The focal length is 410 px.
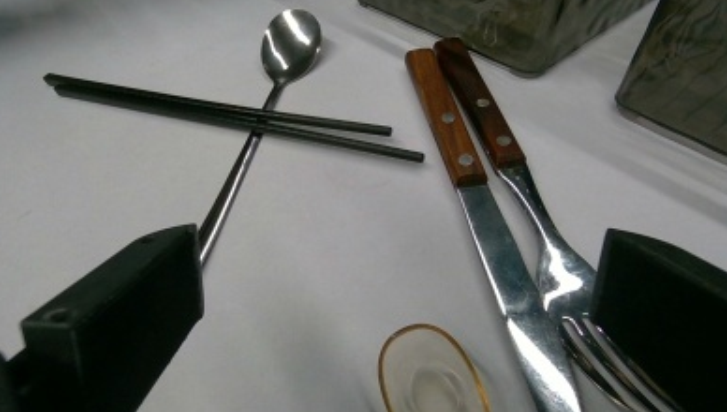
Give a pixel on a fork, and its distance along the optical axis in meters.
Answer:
(538, 227), 0.150 meters

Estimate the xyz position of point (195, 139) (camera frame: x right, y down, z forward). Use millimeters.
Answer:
(-87, -34, 208)

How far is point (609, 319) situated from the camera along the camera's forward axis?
0.084 m

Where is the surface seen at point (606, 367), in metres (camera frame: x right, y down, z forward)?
(0.070, 0.047, 0.118)

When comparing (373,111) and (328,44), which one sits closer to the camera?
(373,111)

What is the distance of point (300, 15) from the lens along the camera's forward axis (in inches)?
9.44

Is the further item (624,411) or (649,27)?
(649,27)

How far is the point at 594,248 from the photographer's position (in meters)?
0.145

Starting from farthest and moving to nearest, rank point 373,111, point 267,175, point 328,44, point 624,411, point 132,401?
point 328,44 → point 373,111 → point 267,175 → point 624,411 → point 132,401

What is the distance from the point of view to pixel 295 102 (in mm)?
219

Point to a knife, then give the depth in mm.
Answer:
(482, 227), 152 mm

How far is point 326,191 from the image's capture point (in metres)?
0.175

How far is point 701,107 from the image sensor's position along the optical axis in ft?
0.531

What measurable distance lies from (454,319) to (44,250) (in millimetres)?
173

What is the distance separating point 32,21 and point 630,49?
17.30 inches

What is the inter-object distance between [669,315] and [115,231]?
191 millimetres

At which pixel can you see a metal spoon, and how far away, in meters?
[291,47], 0.234 meters

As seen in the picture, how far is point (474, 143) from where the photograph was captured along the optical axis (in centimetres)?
18.2

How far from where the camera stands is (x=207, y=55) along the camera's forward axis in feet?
0.865

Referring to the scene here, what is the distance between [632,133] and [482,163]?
6.7 cm
